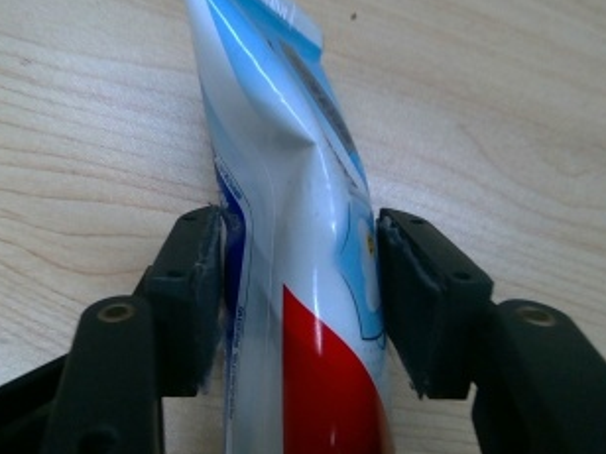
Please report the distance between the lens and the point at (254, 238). around 0.076 m
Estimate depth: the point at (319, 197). around 0.074 m
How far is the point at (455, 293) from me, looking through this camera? around 0.069 m
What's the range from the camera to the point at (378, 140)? around 0.126 m
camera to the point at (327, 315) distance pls around 0.072 m
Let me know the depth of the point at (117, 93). around 0.115 m
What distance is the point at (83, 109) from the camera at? around 0.113 m
